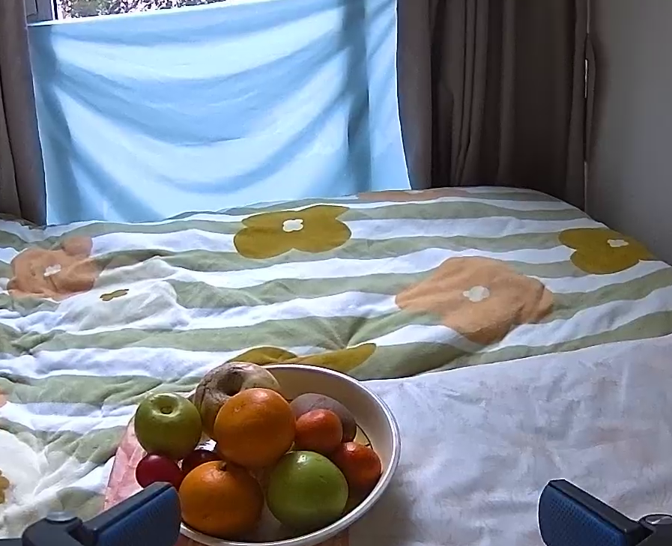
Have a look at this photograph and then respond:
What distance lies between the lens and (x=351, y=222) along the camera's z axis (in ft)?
4.246

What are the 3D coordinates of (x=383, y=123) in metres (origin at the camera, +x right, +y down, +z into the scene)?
(0.147, -0.478, 1.727)

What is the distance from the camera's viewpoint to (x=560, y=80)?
150.8cm

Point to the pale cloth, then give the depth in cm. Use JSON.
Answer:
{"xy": [595, 476], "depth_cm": 39.3}

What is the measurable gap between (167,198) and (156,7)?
603mm

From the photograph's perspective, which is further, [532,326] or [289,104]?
[289,104]

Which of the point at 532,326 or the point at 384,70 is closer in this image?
the point at 532,326

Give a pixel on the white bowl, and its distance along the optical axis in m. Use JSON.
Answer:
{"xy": [382, 439], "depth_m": 0.418}

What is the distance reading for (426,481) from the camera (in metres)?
0.406

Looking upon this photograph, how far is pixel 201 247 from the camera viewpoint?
123.0 centimetres

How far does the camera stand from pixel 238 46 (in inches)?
61.04

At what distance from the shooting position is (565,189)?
5.334 ft

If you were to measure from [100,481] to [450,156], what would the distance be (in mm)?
1367

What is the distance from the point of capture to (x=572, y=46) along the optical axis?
56.76 inches

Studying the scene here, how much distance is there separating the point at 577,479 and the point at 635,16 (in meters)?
1.318

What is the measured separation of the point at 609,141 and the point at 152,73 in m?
1.335

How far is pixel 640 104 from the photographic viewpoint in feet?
4.164

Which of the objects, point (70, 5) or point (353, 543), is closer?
point (353, 543)

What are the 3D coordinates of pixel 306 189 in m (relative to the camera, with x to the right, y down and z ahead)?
(-0.095, -0.263, 1.753)
